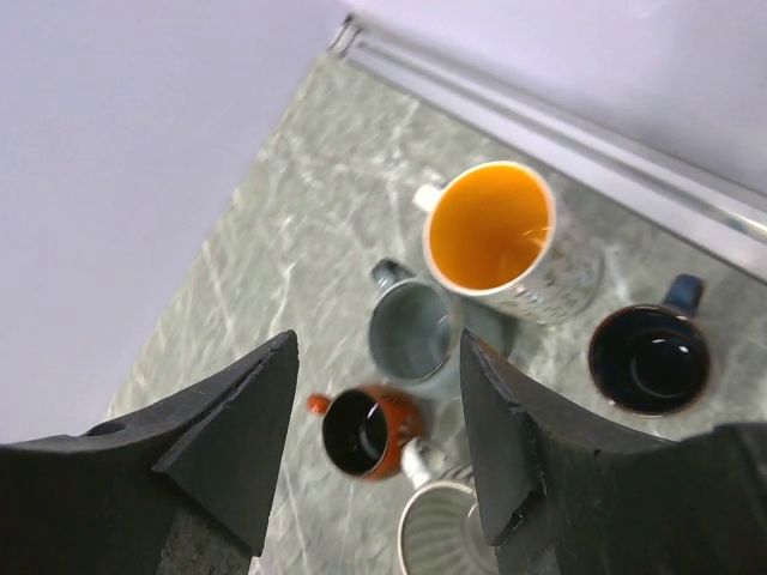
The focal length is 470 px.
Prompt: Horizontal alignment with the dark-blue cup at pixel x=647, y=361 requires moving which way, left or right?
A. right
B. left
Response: A. right

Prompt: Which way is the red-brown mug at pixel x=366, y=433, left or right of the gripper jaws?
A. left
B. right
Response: A. left

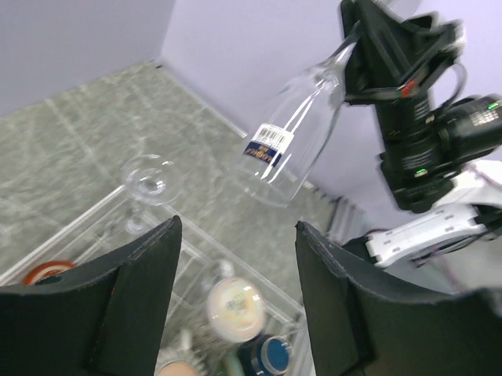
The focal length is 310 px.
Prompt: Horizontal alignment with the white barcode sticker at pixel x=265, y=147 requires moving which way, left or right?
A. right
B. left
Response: A. right

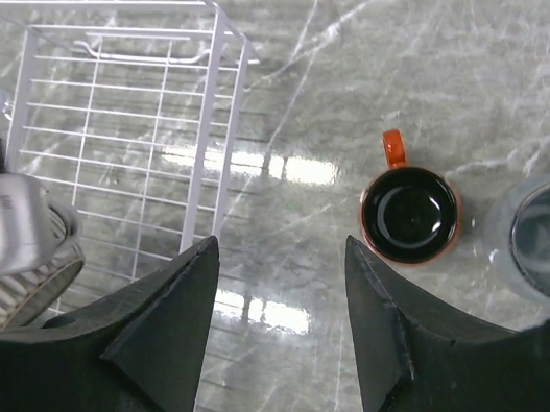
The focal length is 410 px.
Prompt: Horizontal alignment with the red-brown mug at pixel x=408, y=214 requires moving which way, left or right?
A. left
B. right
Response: B. right

